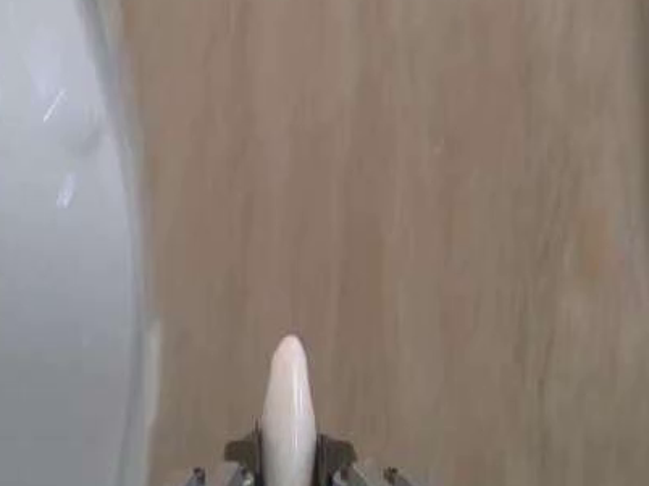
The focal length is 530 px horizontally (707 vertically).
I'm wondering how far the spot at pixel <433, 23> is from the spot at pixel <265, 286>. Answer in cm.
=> 24.8 centimetres
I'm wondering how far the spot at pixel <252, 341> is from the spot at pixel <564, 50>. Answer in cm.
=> 33.7 centimetres
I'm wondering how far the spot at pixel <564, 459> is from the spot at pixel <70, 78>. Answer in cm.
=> 38.1 centimetres
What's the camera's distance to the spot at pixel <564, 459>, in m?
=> 0.397 metres
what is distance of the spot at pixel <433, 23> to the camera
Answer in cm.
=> 51.5 centimetres
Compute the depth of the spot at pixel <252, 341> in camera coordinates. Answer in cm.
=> 52.6 centimetres
